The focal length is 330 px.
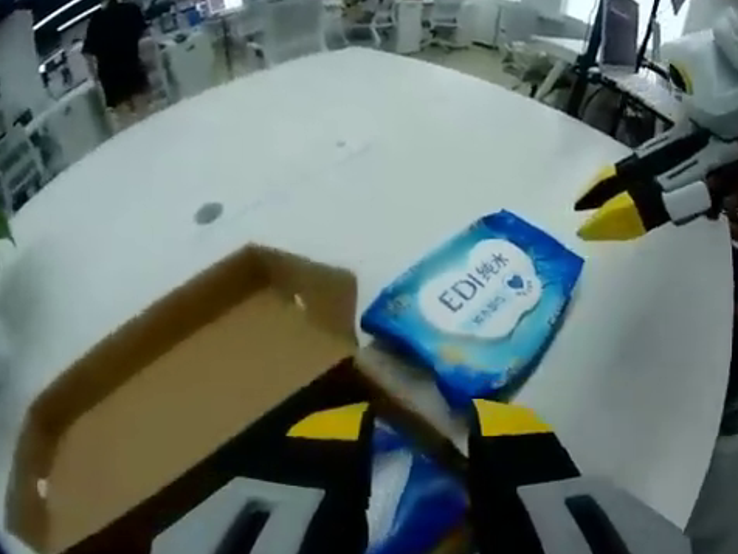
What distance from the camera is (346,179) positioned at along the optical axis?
0.397 metres

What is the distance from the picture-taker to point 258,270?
0.895ft

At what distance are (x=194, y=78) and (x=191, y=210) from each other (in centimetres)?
263.9

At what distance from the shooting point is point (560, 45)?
141.4 cm

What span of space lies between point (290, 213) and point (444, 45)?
15.203 feet

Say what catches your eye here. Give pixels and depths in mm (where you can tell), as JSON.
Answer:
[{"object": "white round table", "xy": [300, 152], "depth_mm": 446}, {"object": "box lid", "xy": [185, 380], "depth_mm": 194}, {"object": "open cardboard shoe box", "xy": [162, 410]}]

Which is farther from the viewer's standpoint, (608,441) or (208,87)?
(208,87)

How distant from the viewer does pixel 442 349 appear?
0.210 metres

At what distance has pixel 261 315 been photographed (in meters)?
0.232

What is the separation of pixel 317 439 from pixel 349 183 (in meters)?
0.347

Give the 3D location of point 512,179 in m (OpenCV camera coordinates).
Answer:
(0.189, -0.131, 0.394)

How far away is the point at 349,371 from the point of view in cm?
16.2

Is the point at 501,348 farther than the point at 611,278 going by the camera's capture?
No

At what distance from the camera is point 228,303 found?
263mm

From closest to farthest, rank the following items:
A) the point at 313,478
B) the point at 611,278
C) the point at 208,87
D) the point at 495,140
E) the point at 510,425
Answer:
1. the point at 313,478
2. the point at 510,425
3. the point at 611,278
4. the point at 495,140
5. the point at 208,87

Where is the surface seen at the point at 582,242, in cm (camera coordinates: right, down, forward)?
(24.3, -3.8, 31.8)

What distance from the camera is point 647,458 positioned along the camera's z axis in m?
0.164

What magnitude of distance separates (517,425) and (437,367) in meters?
0.112
